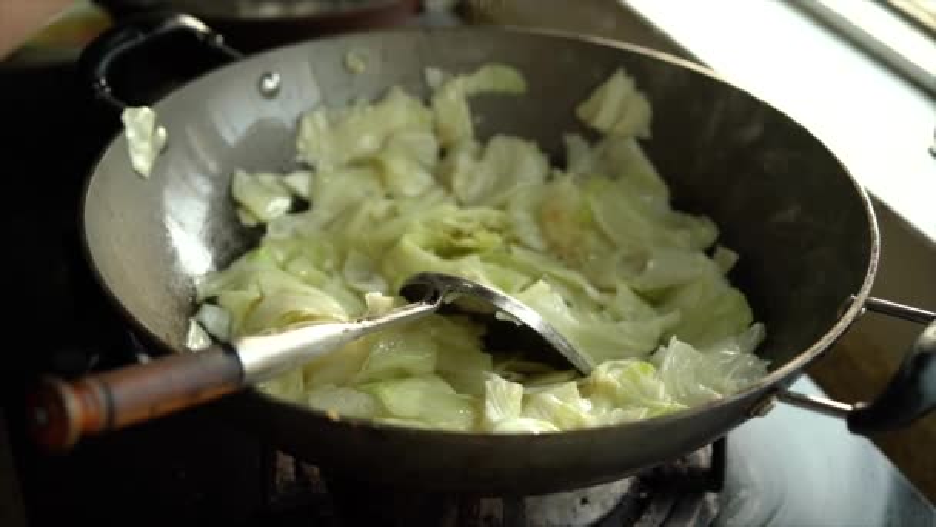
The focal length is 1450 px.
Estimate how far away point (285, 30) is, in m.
0.93
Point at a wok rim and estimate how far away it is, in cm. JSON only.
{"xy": [541, 438], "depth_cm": 56.0}
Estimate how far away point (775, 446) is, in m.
0.74
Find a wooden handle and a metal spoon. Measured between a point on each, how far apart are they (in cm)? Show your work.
Wooden handle: pixel (128, 395), depth ~ 52.0 cm
Metal spoon: pixel (250, 365), depth ~ 55.5 cm
Difference in the image plane ~ 3.9 cm
Depth difference = 55.5 - 52.0 = 3.5 cm
Total distance = sqrt(difference in the image plane**2 + depth difference**2) = sqrt(3.9**2 + 3.5**2) = 5.2 cm
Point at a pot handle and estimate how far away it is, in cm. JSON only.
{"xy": [139, 40], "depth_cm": 80.9}
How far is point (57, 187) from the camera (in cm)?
99.4
